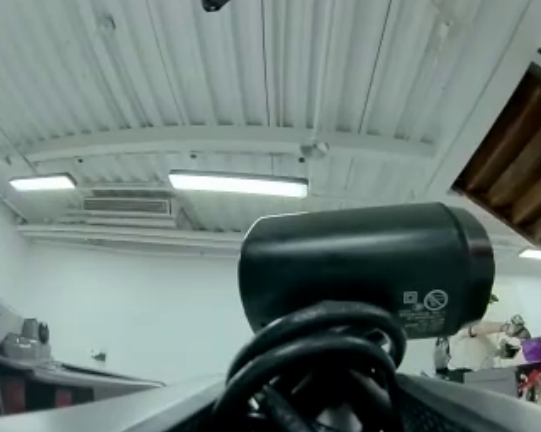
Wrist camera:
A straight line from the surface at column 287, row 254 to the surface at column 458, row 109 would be 6 feet long.
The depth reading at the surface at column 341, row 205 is 9 feet.
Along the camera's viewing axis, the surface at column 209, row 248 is 11 feet out.
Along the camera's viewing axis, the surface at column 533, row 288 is 8 feet out.
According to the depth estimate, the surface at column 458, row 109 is 5 feet from the camera.
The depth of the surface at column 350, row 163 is 7 feet.
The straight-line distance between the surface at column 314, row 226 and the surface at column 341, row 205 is 9 feet.
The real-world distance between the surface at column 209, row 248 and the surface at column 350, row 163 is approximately 7 feet.
